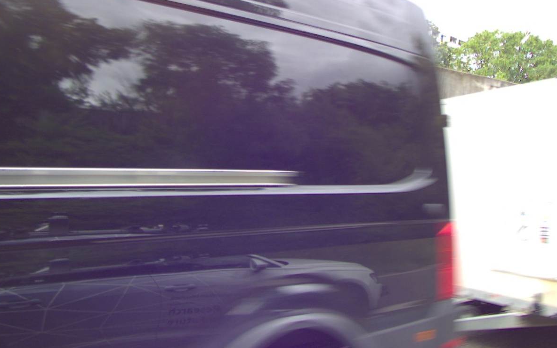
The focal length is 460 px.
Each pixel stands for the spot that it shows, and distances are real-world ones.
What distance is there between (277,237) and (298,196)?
0.64 feet

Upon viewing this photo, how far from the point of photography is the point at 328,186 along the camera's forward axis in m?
2.14

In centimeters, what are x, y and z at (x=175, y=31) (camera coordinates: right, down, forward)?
(-40, -53, 180)

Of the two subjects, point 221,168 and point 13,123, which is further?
point 221,168

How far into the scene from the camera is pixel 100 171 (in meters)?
1.65

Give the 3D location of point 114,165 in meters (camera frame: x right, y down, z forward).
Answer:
(-0.60, -0.03, 1.68)

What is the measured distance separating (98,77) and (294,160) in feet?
2.75

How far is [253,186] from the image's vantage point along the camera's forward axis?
6.39 ft

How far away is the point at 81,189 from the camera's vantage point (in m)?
1.63

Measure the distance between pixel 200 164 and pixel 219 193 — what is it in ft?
0.45

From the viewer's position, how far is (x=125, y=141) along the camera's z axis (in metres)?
1.72

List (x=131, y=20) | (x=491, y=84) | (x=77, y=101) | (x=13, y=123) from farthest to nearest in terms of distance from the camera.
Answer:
1. (x=491, y=84)
2. (x=131, y=20)
3. (x=77, y=101)
4. (x=13, y=123)

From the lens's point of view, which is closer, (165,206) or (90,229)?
(90,229)

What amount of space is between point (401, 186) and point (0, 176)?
1788mm

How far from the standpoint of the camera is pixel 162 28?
1.78m

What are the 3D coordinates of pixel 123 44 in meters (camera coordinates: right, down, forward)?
(-0.58, -0.46, 1.73)

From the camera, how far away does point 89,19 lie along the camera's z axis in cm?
168

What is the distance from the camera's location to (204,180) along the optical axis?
1835 mm

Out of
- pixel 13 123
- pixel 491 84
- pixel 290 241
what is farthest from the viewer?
pixel 491 84

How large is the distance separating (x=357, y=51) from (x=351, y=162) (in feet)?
1.73

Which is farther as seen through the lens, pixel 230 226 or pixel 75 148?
pixel 230 226

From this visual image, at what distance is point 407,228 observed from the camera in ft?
7.89

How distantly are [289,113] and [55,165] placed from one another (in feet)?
3.18
